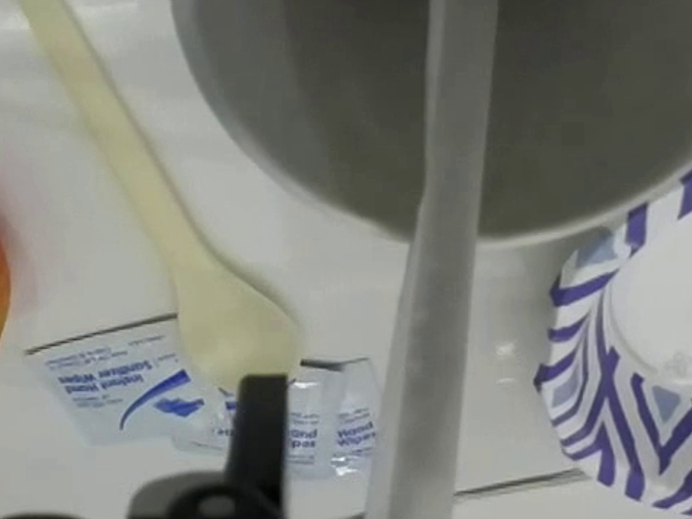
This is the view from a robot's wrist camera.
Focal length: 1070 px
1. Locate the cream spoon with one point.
[117, 150]
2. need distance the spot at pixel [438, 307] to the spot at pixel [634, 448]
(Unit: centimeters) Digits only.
20.2
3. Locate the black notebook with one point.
no black notebook in view
